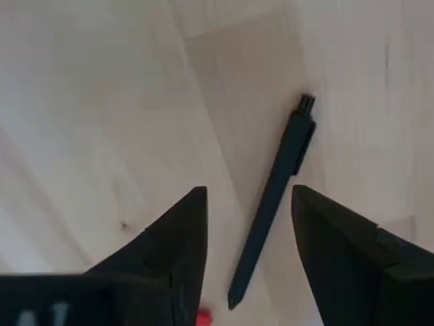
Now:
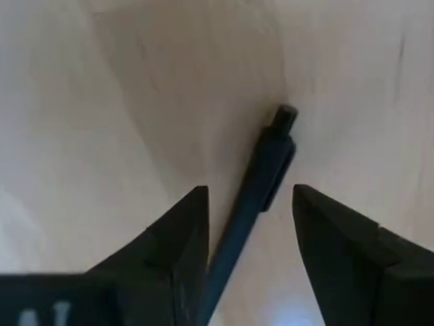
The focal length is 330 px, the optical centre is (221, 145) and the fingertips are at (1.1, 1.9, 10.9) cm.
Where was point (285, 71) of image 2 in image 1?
[306, 71]
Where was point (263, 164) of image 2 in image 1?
[291, 136]
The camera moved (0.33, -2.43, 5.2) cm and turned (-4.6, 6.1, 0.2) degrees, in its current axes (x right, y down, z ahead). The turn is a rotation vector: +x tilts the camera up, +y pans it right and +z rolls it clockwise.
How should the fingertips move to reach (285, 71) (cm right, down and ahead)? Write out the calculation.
Match in image 1: (306, 71)
Lens distortion: small
Corrected for the turn = (306, 71) rotated by (4.6, -6.1, -0.2) degrees = (270, 44)
Disparity in y = 44 - 71 = -27 px
Pixels from centre = 44 - 145 = -101 px
Depth = (focal length * move down - pixels from centre * move ahead) / disparity = (330 * (-2.43) - (-101) * 5.2) / (-27) = (-801.9 - (-525.2)) / (-27) = -276.7 / (-27) = 10.2 cm
Right of the camera = (x - centre x) * depth / focal length = (285 - 221) * 10.2 / 330 = 2.0 cm
Down from the camera = (y - centre y) * depth / focal length = (71 - 145) * 10.2 / 330 = -2.3 cm
From the fingertips = (right, down, depth) - fingertips = (2.0, -2.3, 10.2) - (1.1, 1.9, 10.9) = (0.9, -4.2, -0.7) cm
Between the fingers? no
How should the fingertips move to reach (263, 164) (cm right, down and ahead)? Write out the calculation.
Match in image 1: (291, 136)
Lens distortion: small
Corrected for the turn = (291, 136) rotated by (4.6, -6.1, -0.2) degrees = (255, 110)
Disparity in y = 110 - 164 = -54 px
Pixels from centre = 110 - 145 = -35 px
Depth = (focal length * move down - pixels from centre * move ahead) / disparity = (330 * (-2.43) - (-35) * 5.2) / (-54) = (-801.9 - (-182)) / (-54) = -619.9 / (-54) = 11.5 cm
Right of the camera = (x - centre x) * depth / focal length = (263 - 221) * 11.5 / 330 = 1.5 cm
Down from the camera = (y - centre y) * depth / focal length = (164 - 145) * 11.5 / 330 = 0.7 cm
From the fingertips = (right, down, depth) - fingertips = (1.5, 0.7, 11.5) - (1.1, 1.9, 10.9) = (0.4, -1.2, 0.6) cm
Between the fingers? maybe
